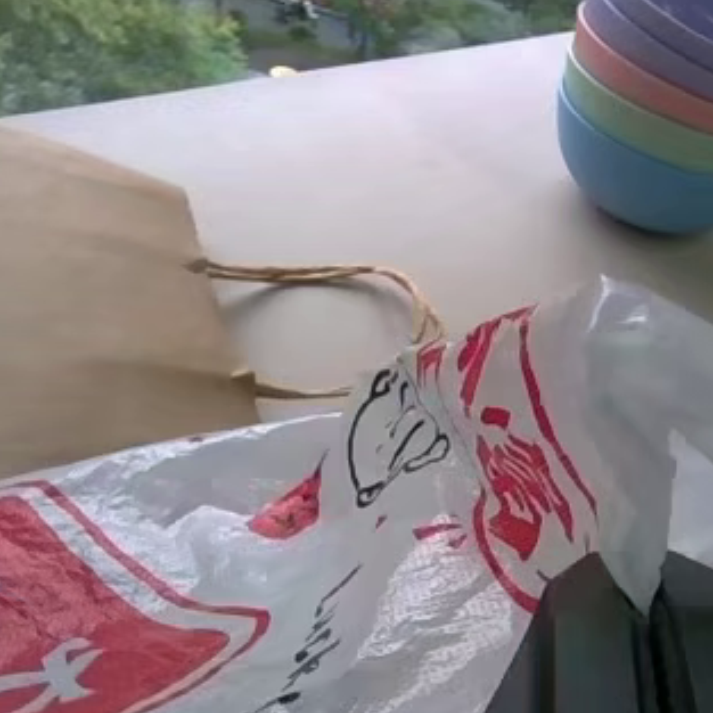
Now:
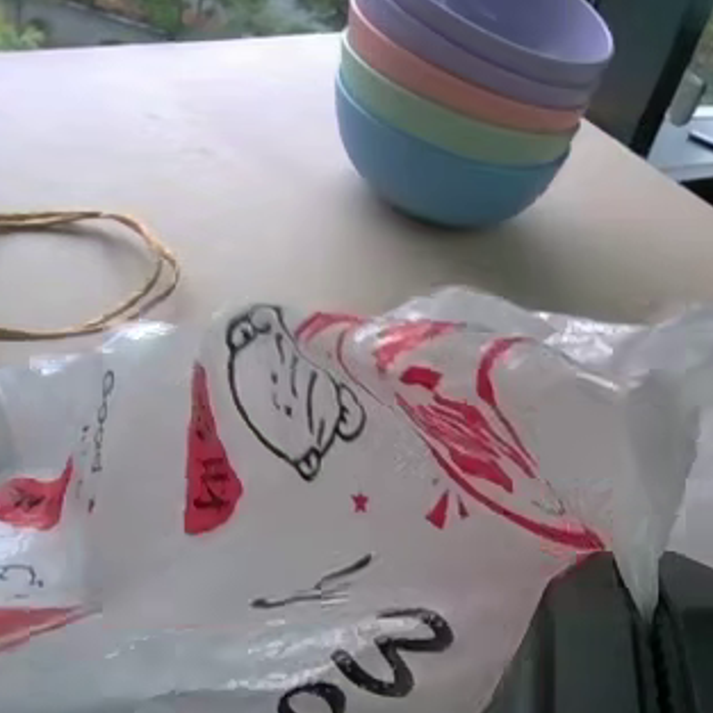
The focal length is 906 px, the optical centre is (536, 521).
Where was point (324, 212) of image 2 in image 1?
[541, 222]
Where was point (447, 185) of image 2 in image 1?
[664, 194]
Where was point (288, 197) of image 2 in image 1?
[507, 207]
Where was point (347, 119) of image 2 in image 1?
[568, 130]
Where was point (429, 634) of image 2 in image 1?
out of view
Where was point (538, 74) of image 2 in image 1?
out of view
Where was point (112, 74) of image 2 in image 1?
[345, 90]
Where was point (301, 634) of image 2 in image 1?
hidden
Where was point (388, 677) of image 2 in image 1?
out of view
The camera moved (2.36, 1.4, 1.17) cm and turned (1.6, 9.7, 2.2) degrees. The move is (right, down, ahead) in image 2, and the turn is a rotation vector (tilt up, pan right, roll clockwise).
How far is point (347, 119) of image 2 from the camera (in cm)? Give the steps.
Match in image 1: (568, 130)
Lens distortion: small
Without the rotation = (568, 130) rotated by (-1.6, -9.7, -2.2) degrees = (400, 158)
Shift in x = 400 - 347 = 53 px
Pixels from centre = 400 - 536 = -136 px
Depth = (focal length * move right - pixels from centre * move ahead) / shift = (906 * 2.36 - (-136) * 1.17) / 53 = (2138.16 - (-159.12)) / 53 = 2297.28 / 53 = 43.3 cm
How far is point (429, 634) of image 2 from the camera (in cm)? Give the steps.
Match in image 1: out of view, so can't triangulate
Depth by eye ~ 11.2 cm
